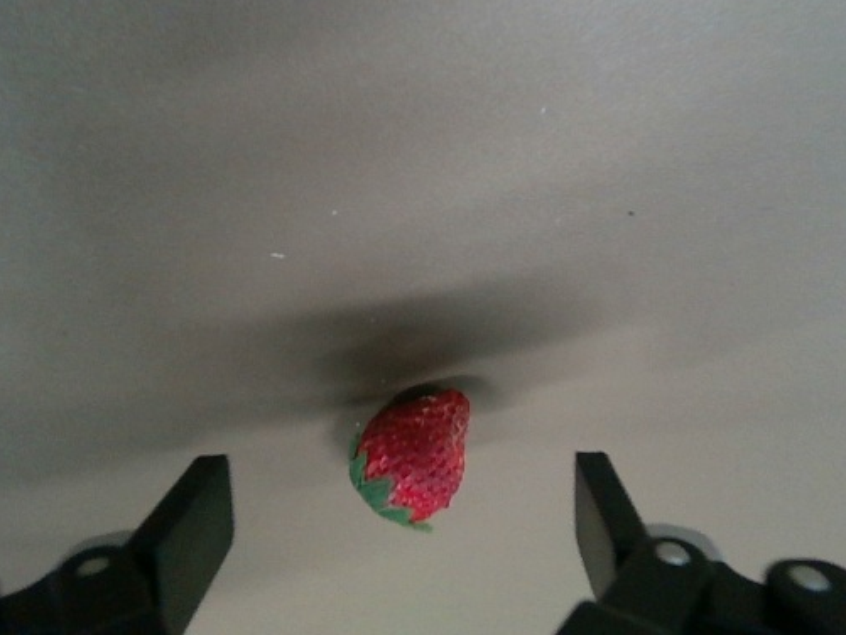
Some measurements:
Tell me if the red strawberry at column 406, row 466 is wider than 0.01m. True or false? true
